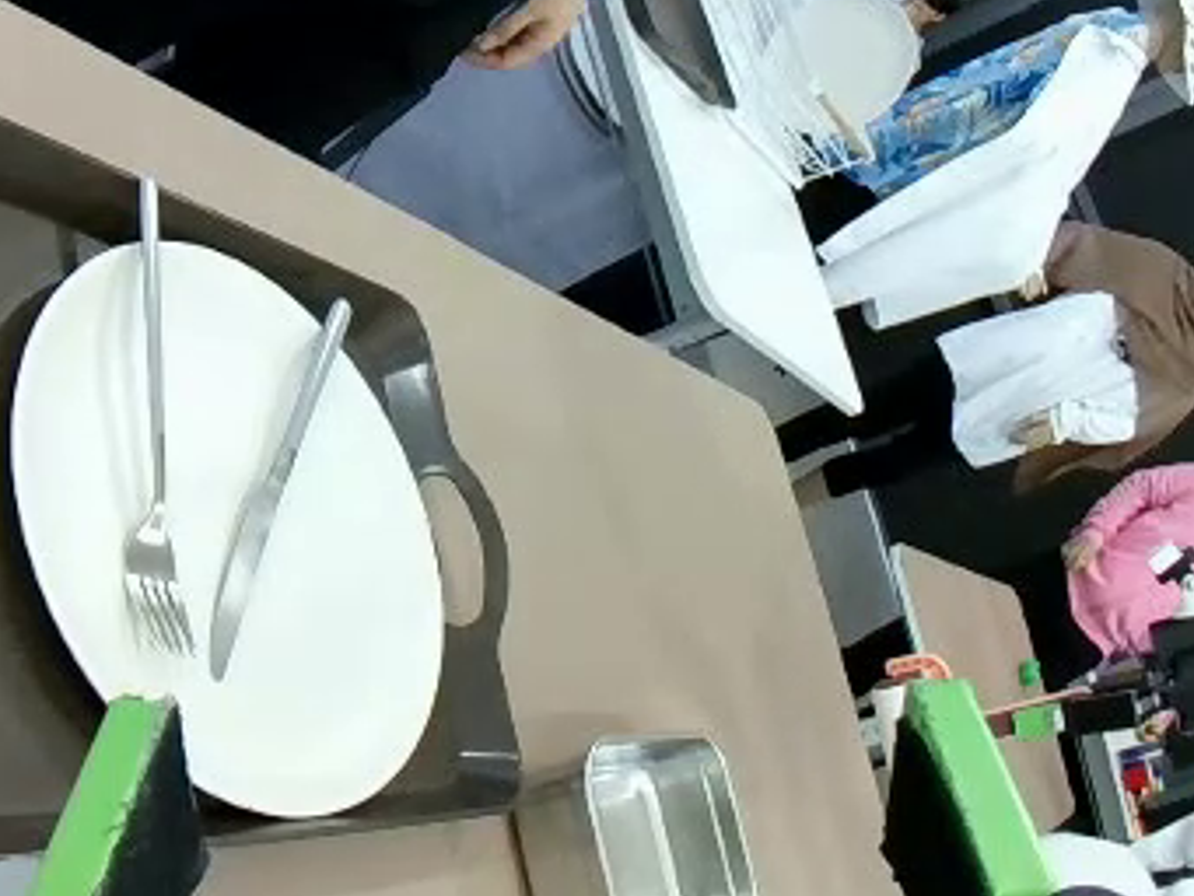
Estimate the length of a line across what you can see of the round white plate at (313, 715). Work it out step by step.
Physical size ≈ 25.1 cm
Edge pixels: (92, 261), (361, 799)
Size in the image = √((361 - 92)² + (799 - 261)²) = 602 px
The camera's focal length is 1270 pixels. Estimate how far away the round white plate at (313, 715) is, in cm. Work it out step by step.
Depth = focal length · physical size / size in the image = 1270 · 25.1 / 602 = 53.0 cm
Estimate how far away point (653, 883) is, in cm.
72.1
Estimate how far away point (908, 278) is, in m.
2.174
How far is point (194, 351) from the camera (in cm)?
54.8
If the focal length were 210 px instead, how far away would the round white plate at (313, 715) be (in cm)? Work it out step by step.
Depth = focal length · physical size / size in the image = 210 · 25.1 / 602 = 8.8 cm
